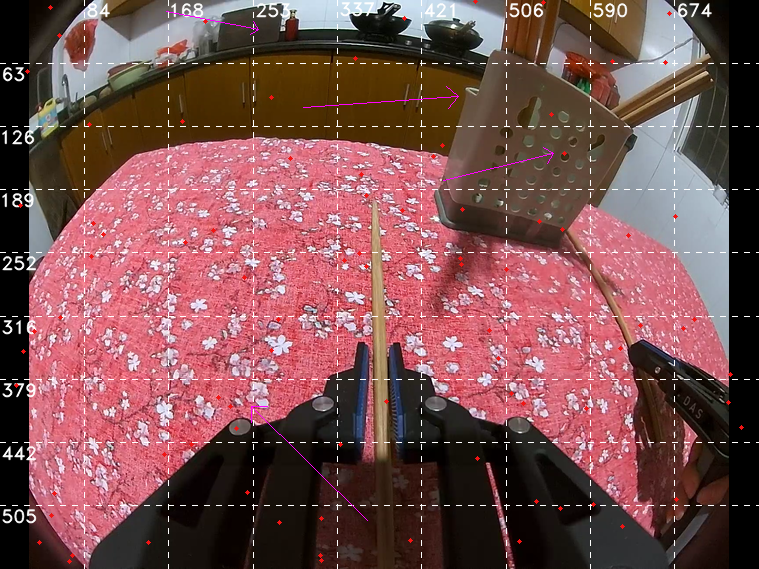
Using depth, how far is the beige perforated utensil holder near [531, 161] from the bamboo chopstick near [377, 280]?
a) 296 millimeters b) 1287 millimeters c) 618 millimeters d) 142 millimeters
d) 142 millimeters
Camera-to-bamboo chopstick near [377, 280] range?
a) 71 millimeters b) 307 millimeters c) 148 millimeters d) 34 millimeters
c) 148 millimeters
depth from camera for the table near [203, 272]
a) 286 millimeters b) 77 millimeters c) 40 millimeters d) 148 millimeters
d) 148 millimeters
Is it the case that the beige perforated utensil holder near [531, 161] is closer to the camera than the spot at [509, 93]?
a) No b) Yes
a) No
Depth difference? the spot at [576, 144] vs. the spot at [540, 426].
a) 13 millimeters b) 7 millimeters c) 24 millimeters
c) 24 millimeters
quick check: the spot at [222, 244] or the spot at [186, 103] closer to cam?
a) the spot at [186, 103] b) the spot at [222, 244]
b) the spot at [222, 244]
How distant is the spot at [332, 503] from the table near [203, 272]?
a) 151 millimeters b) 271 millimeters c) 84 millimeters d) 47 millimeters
a) 151 millimeters
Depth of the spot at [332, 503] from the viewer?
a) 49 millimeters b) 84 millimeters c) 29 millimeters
b) 84 millimeters
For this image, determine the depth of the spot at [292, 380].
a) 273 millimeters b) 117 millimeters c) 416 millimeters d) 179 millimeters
b) 117 millimeters
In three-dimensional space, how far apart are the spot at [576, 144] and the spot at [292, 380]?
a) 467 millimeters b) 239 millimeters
b) 239 millimeters
